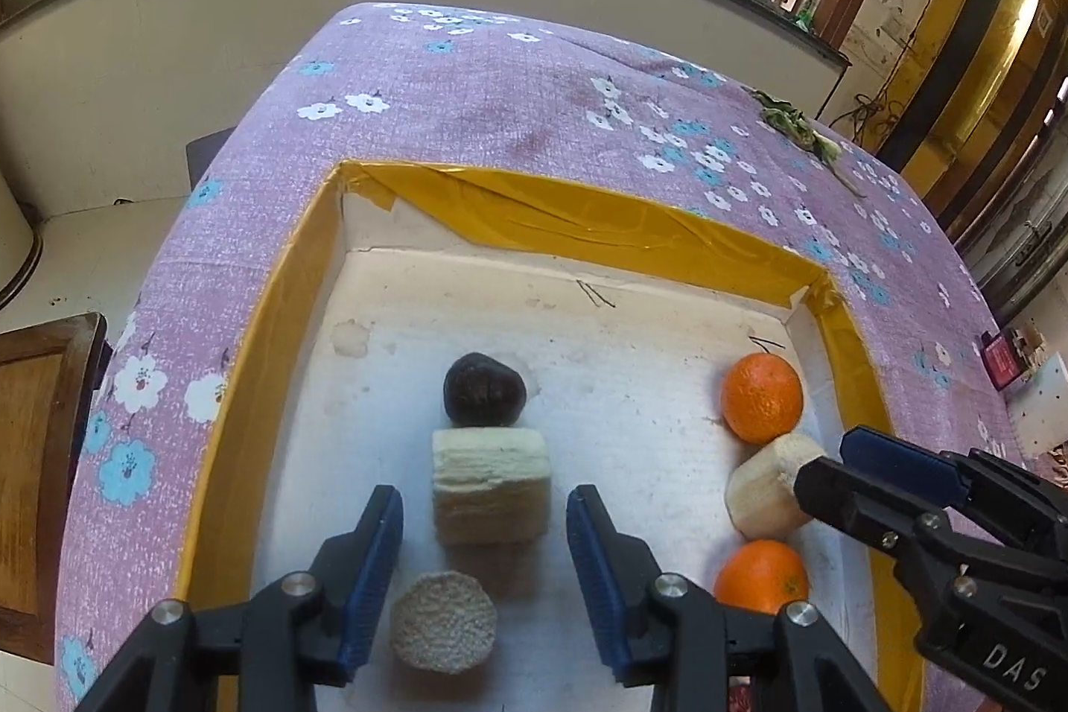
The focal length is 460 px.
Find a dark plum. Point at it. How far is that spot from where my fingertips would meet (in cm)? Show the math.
Where the fingertips would meet: at (481, 497), depth ≈ 13.1 cm
Dark plum: at (485, 388), depth ≈ 13.6 cm
Forward = object depth - fingertip depth = 13.6 - 13.1 = 0.5 cm
Right of the fingertips ≈ 0.1 cm
Down from the fingertips ≈ -3.2 cm
Total distance = √(forward² + right² + down²) = √(0.5² + 0.1² + (-3.2)²) = 3.2 cm
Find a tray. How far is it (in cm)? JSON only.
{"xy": [251, 386], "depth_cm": 10.8}
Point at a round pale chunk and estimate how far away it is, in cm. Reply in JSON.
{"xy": [442, 620], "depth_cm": 10.3}
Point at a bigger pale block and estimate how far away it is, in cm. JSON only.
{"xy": [489, 487], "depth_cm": 11.0}
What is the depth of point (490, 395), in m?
0.136
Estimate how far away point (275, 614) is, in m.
0.067
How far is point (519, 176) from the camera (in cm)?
15.7
